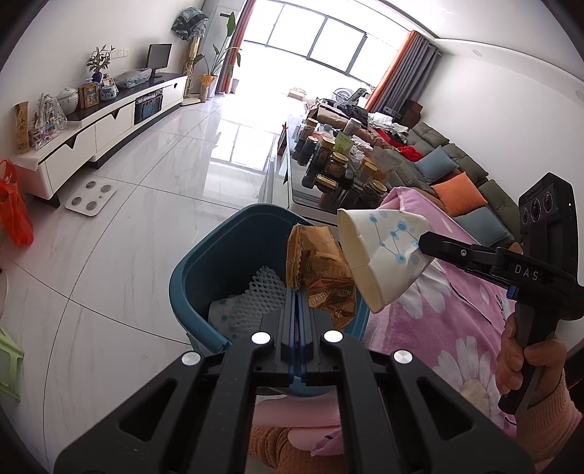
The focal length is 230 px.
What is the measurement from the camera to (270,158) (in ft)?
5.898

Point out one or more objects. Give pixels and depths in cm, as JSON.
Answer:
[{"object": "pink flowered blanket", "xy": [449, 328], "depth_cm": 18.1}]

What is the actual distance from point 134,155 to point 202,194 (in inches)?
26.59

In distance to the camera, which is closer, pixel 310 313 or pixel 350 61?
pixel 310 313

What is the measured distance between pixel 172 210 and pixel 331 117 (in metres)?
1.699

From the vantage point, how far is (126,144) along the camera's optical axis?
1242 millimetres

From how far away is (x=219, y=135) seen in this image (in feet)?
5.948

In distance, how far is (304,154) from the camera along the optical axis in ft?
3.626

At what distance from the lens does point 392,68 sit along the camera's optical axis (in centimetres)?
247.6

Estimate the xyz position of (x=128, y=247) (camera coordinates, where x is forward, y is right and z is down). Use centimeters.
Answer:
(78.5, -73.2, 5.6)

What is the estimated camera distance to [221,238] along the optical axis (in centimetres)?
22.4

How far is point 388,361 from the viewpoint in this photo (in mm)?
66

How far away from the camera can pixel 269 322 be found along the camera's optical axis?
0.091 metres

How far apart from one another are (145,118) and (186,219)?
3.858ft

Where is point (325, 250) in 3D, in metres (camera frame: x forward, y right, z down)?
(0.131, 0.018, 0.009)

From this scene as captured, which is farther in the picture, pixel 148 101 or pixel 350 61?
pixel 350 61

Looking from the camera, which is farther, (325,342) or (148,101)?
(148,101)

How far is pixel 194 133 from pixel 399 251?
6.645 ft
